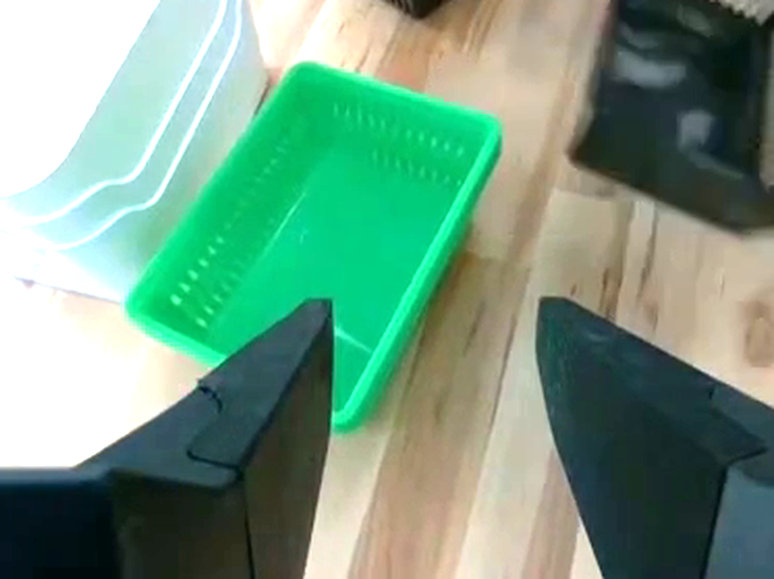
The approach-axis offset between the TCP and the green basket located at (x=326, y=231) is 25.2 cm.
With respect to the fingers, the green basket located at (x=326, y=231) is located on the left.
